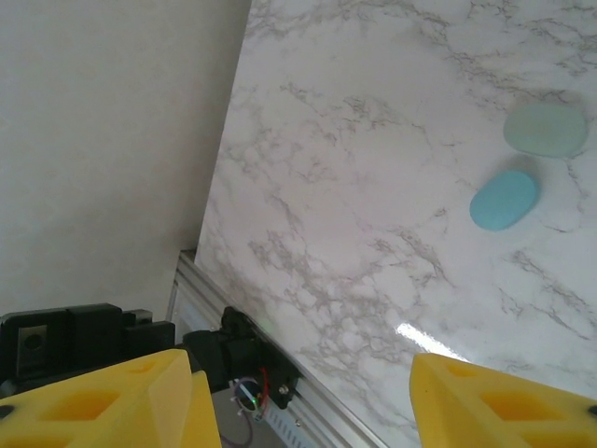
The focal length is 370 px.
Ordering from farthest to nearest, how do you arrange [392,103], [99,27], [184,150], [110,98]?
[184,150] → [110,98] → [99,27] → [392,103]

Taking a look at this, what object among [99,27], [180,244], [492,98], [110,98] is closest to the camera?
[492,98]

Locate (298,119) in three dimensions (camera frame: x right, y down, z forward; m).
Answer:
(-0.001, -0.161, 0.553)

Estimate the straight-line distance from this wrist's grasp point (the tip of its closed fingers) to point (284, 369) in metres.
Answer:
0.49

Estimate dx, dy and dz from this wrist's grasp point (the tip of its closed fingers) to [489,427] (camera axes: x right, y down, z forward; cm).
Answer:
(3.0, -0.4, -3.6)

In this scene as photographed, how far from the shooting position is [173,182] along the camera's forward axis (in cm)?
74.5

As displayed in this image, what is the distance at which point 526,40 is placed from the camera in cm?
33.4

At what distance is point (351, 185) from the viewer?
47.7 centimetres

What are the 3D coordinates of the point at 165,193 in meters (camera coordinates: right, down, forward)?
(-0.269, -0.067, 0.743)

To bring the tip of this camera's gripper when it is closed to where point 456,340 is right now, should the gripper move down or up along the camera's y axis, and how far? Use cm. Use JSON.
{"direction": "down", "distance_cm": 8.0}

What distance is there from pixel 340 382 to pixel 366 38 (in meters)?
0.44

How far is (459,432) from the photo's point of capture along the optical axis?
66 mm

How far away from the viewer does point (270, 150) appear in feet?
1.97

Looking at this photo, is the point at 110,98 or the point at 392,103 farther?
the point at 110,98

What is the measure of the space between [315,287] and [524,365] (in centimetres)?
26.4

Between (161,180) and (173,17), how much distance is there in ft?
0.96

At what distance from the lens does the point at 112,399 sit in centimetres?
6.9

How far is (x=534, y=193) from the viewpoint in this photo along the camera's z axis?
0.31 meters

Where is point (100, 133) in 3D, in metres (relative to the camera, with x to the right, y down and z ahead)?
(-0.337, -0.160, 0.622)

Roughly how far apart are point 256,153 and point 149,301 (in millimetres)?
426

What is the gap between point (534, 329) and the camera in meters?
0.32

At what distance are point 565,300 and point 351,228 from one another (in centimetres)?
23.8

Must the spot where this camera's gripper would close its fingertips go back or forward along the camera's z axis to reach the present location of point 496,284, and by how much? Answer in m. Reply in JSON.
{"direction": "forward", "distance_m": 0.254}

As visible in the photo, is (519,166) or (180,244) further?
(180,244)

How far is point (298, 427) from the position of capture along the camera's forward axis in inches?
21.09

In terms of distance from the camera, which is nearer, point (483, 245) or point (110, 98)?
point (483, 245)

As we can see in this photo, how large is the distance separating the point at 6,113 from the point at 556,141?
26.74 inches
